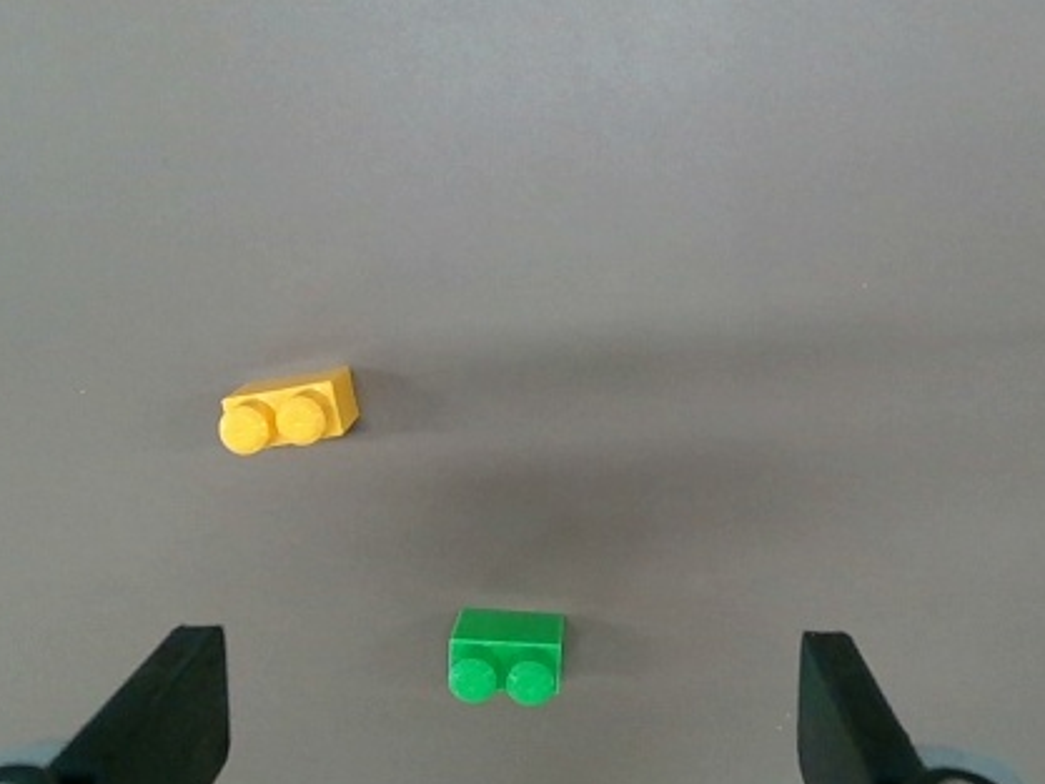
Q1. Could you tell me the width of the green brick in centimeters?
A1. 6.3

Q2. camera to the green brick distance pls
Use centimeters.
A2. 54.1

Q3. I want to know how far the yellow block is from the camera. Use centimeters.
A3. 51.5

